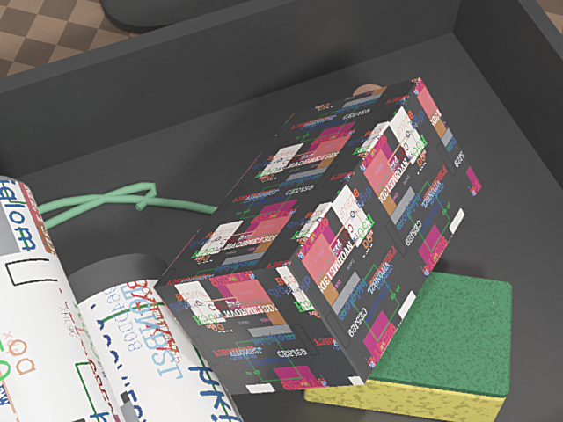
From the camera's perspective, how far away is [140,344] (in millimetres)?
522

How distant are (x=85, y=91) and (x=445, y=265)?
0.205 meters

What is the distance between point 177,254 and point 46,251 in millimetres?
136

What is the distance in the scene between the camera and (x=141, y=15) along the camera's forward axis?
2.302ft

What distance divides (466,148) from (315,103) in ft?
0.289

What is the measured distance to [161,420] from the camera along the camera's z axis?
50.3 cm

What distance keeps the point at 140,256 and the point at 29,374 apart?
10.6 cm

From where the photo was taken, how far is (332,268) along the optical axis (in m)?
0.469

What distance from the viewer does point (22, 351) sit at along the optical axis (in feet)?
1.520

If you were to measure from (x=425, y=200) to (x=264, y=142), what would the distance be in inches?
6.44

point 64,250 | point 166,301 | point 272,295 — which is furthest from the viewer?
point 64,250

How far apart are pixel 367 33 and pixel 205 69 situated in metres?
0.100

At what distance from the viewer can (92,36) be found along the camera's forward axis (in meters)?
0.704

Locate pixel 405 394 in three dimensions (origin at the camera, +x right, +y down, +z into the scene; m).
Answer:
(0.058, 0.085, 0.563)

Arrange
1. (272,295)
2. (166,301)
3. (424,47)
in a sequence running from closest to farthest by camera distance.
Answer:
1. (272,295)
2. (166,301)
3. (424,47)

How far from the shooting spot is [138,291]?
0.537 m

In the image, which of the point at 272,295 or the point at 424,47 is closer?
the point at 272,295

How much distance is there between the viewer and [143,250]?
24.60 inches

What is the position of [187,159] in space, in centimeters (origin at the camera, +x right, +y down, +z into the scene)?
(-5.1, -2.8, 65.7)

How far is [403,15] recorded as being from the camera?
0.681 m

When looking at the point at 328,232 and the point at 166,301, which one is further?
the point at 166,301

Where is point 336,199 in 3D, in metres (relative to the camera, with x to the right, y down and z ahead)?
(0.022, -0.005, 0.478)
